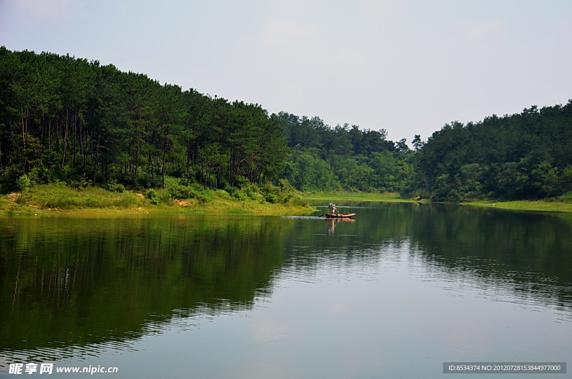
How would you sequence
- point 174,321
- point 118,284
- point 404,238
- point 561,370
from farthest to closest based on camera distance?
point 404,238 → point 118,284 → point 174,321 → point 561,370

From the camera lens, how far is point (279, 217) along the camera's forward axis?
2958 inches

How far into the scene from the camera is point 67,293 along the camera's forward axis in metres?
25.3

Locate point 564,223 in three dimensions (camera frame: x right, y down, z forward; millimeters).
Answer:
(37538, 4556, 79688)

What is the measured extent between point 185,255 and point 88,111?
45.5m

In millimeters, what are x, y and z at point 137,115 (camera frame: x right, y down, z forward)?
(-19946, -9954, 79500)

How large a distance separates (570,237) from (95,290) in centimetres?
4835

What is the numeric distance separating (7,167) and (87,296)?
1850 inches

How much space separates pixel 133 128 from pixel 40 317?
188 ft

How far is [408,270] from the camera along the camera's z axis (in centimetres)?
3641

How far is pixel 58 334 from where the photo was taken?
19.5 metres

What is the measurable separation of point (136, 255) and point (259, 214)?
4271cm

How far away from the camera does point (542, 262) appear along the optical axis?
40406mm

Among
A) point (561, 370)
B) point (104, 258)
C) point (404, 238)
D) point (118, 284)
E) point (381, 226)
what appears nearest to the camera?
point (561, 370)

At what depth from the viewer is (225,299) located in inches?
1016

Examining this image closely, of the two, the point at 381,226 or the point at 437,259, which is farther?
the point at 381,226

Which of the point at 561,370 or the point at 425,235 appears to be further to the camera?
the point at 425,235

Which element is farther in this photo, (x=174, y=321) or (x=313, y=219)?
(x=313, y=219)

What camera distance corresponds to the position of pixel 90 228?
161 ft

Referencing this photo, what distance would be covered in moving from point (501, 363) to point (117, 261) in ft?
74.1

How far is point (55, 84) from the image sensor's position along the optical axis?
221ft

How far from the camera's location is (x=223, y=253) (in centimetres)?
3959

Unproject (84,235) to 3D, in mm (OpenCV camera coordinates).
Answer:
(-15127, 3452, 44281)
